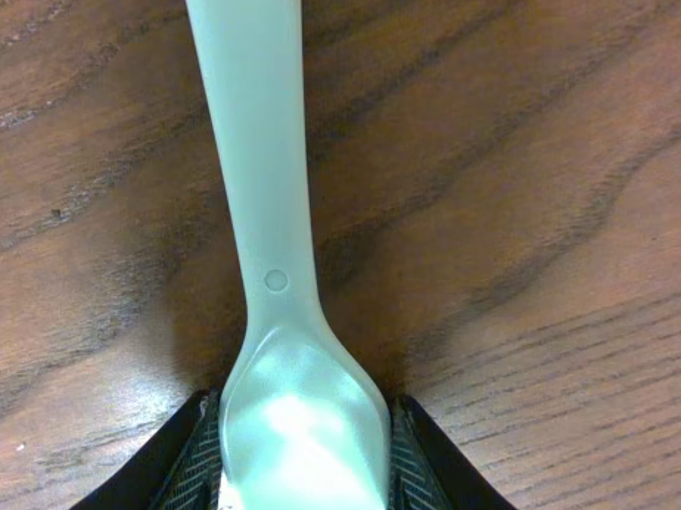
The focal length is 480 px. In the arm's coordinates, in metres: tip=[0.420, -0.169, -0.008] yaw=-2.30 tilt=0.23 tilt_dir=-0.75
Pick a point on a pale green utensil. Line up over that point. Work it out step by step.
Pale green utensil: at (302, 409)
Going straight down, the gripper lands at: (299, 434)
Offset right in the image ≈ 0.000 m
Offset up in the image ≈ 0.009 m
Image right, in the arm's axes = (cos(yaw), sin(yaw)) = (cos(-2.30), sin(-2.30)) = (-0.666, -0.746)
Image up, in the arm's axes = (-sin(yaw), cos(yaw)) = (0.746, -0.666)
Move = offset right × image right + offset up × image up = 0.000 × (-0.666, -0.746) + 0.009 × (0.746, -0.666) = (0.007, -0.006) m
Goal = tip + move = (0.420, -0.169) + (0.007, -0.006) = (0.427, -0.175) m
Length of the move = √(0.007² + (-0.006)²) = 0.009 m
Lined up already (within 0.02 m)? 0.009 < 0.02, so yes
